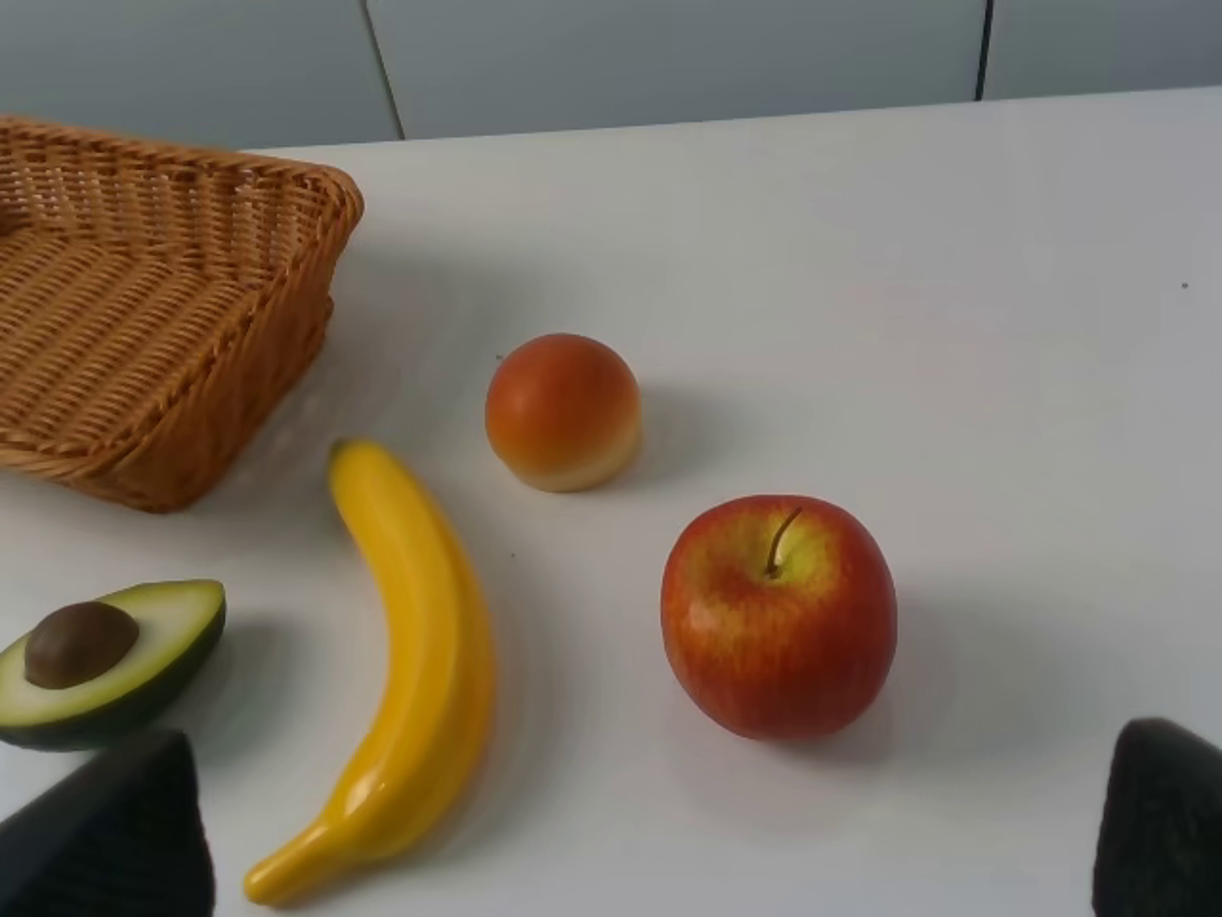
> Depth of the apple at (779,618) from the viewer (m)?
about 0.350 m
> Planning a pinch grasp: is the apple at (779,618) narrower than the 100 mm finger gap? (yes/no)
yes
